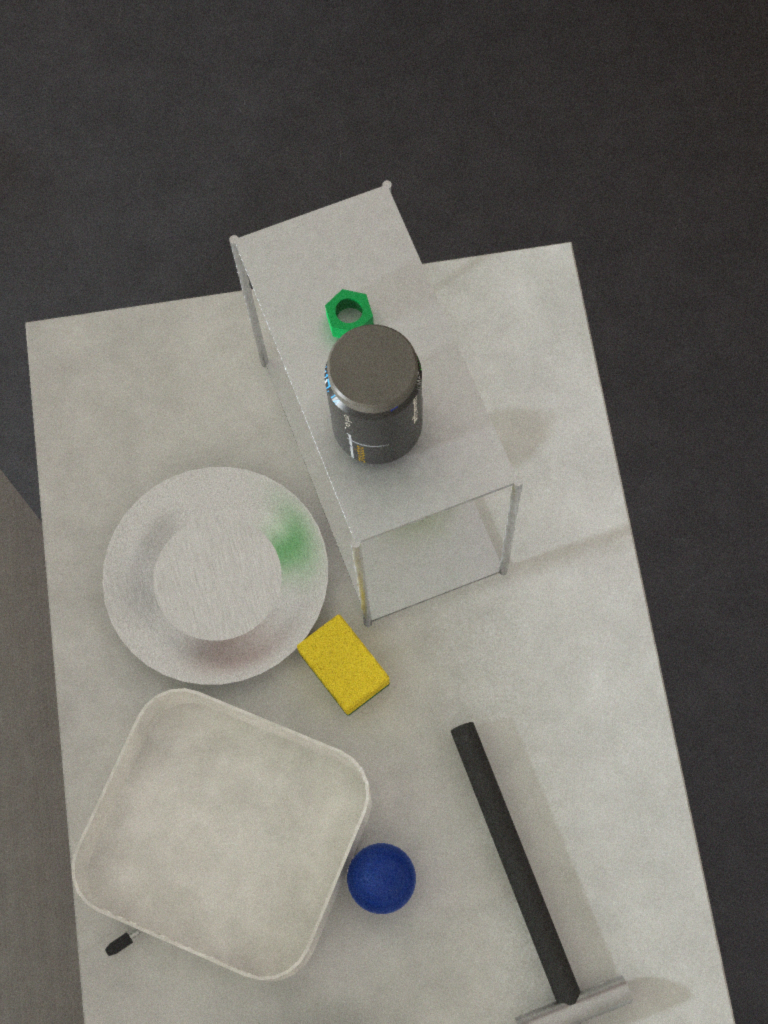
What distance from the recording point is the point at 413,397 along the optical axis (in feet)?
4.13

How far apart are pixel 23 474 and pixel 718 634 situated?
1109 mm

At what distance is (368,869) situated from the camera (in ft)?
4.82

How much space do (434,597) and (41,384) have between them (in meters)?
0.49

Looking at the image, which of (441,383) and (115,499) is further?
(115,499)

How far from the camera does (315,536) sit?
1.62m

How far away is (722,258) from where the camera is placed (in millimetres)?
2539

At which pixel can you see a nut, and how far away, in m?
(344, 303), 1.396 m

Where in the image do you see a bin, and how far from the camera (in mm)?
(223, 834), 1543 mm

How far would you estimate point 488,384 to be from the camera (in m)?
1.69

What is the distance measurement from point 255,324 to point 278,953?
0.63 meters

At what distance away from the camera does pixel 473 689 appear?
158.4 cm

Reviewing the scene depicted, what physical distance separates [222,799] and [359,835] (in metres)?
0.14

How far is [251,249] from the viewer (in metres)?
1.43

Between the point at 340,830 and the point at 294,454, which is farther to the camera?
the point at 294,454

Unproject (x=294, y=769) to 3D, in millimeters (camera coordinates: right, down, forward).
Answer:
(-90, 259, 1561)

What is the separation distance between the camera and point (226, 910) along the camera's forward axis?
152.0cm

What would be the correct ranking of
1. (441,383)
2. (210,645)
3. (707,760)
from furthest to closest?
(707,760) → (210,645) → (441,383)

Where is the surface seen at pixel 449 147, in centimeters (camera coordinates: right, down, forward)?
(11.1, -61.5, 261.8)
